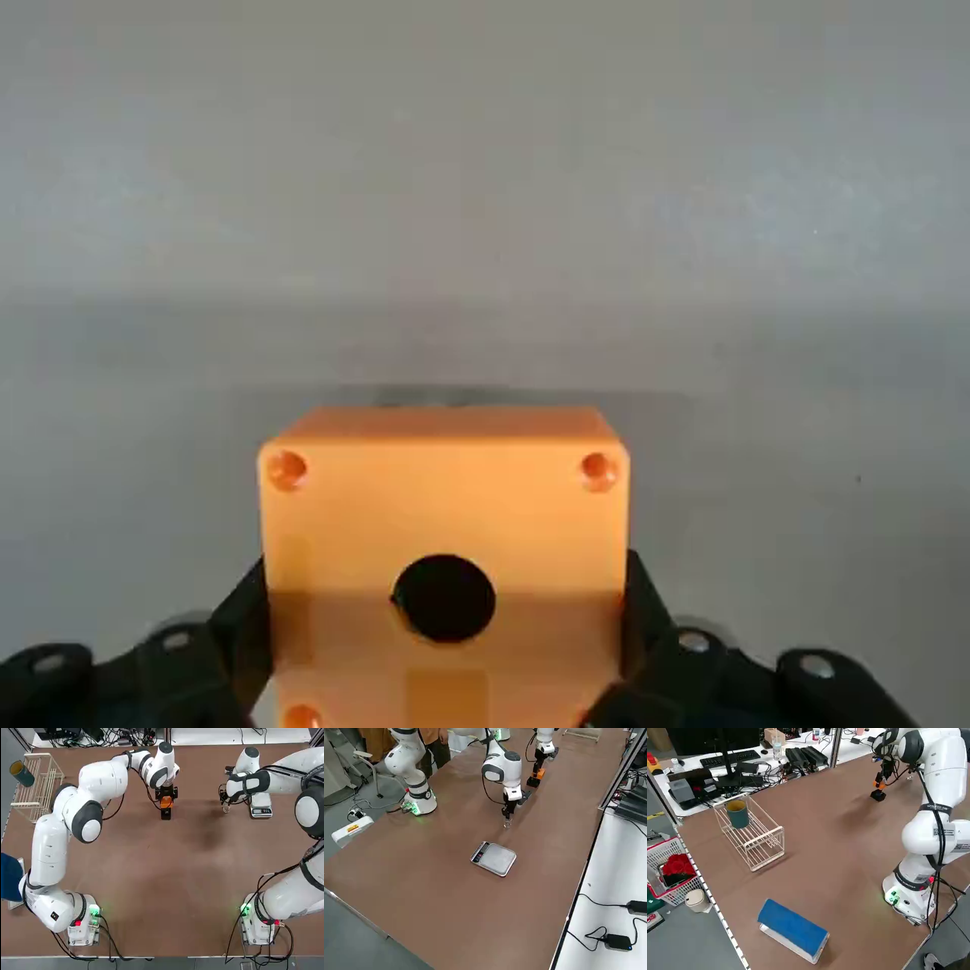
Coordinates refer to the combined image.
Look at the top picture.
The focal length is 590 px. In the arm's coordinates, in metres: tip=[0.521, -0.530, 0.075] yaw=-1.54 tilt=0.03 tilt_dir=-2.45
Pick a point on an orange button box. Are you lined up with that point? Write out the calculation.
Orange button box: at (443, 545)
Going straight down, the gripper lands at: (456, 563)
Gap right in the image ≈ -0.001 m
Gap up in the image ≈ 0.020 m
Image right, in the arm's axes = (cos(yaw), sin(yaw)) = (cos(-1.54), sin(-1.54)) = (0.031, -1.000)
Image up, in the arm's axes = (-sin(yaw), cos(yaw)) = (1.000, 0.031)
Move = gap right · image right + gap up · image up = -0.001 · (0.031, -1.000) + 0.020 · (1.000, 0.031) = (0.020, 0.002) m
New position = tip + move = (0.521, -0.530) + (0.020, 0.002) = (0.541, -0.528) m
Distance to move = √(0.020² + 0.002²) = 0.02010 m
Lined up (within 0.02 m)? 0.02010 ≥ 0.02, so no
